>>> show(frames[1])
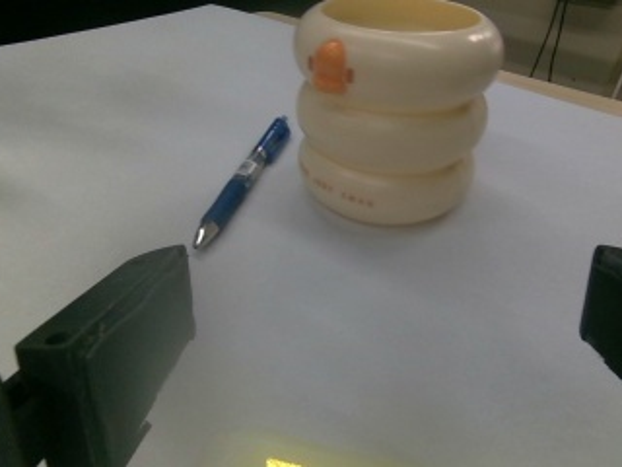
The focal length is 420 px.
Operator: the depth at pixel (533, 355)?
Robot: Estimated at 16.4 centimeters.
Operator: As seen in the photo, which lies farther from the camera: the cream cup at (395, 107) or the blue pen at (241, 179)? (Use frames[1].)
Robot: My answer is the blue pen.
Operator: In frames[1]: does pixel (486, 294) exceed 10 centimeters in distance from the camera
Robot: Yes.
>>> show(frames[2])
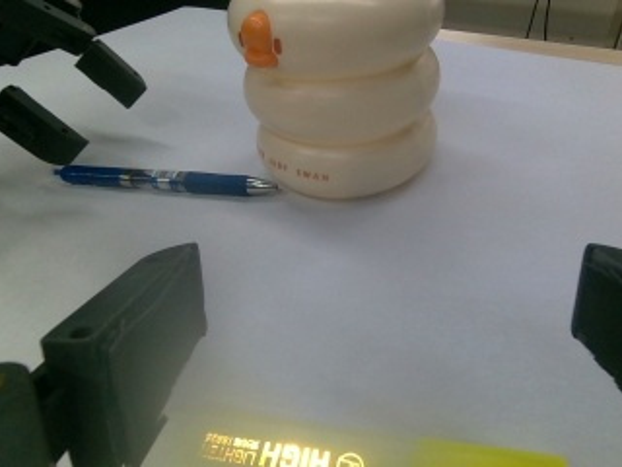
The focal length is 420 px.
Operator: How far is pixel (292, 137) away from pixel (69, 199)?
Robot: My estimate is 14.8 centimeters.
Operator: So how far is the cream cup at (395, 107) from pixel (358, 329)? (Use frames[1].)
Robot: Roughly 9.7 centimeters in a straight line.
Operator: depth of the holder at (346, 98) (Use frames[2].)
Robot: 18.5 centimeters, roughly.
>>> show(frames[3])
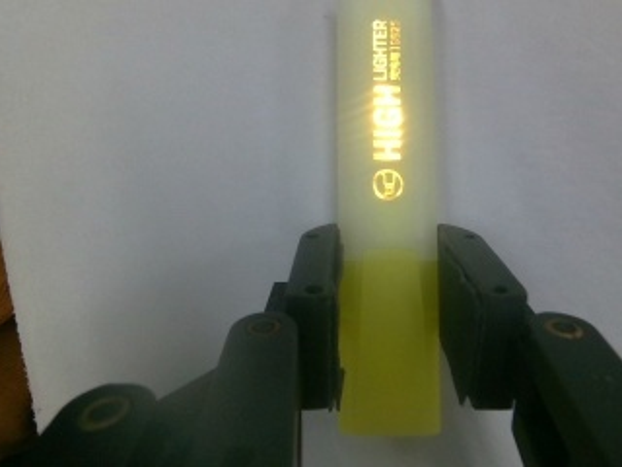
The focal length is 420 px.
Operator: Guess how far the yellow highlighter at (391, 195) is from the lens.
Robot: Approximately 9.1 centimeters.
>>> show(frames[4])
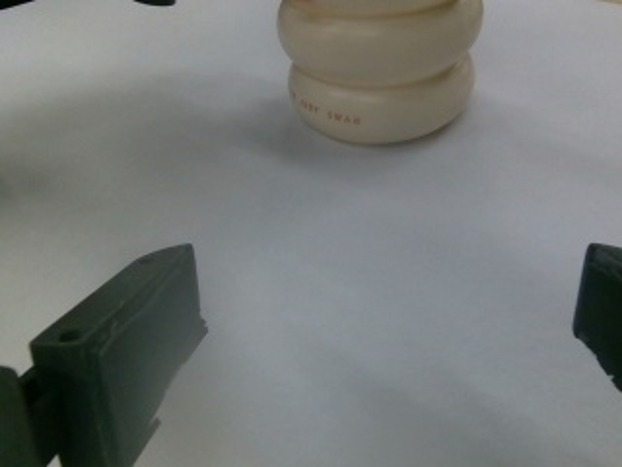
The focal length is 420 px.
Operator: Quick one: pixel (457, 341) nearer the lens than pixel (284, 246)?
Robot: Yes.
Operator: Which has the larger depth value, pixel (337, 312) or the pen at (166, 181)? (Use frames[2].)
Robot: Probably the pen at (166, 181).
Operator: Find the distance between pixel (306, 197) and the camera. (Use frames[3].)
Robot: Maybe 11.7 centimeters.
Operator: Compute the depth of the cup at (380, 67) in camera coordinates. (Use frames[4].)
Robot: The camera is 18.4 centimeters from the cup at (380, 67).
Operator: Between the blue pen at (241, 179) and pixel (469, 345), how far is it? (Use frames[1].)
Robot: Around 15.4 centimeters, point to point.
